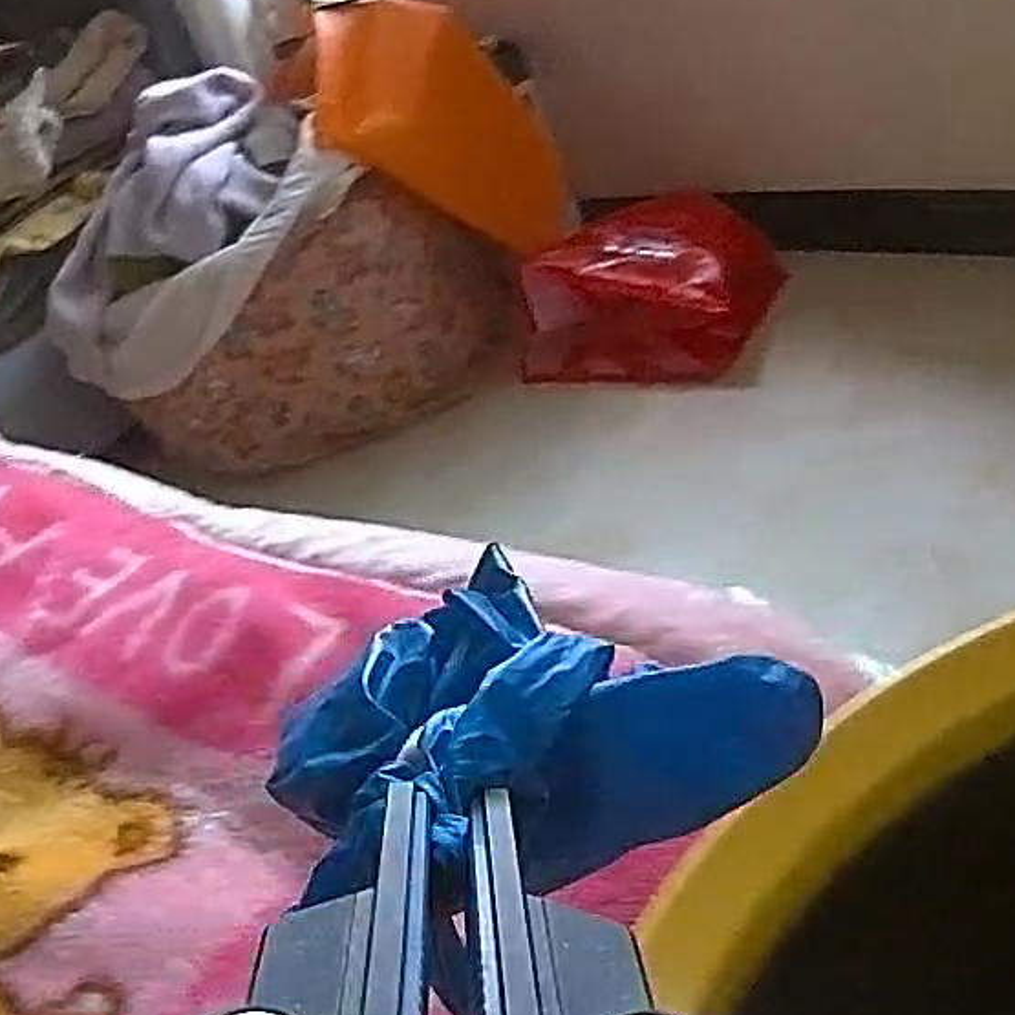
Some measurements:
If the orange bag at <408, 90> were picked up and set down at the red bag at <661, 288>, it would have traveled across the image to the right.
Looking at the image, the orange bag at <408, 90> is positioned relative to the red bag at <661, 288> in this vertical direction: up.
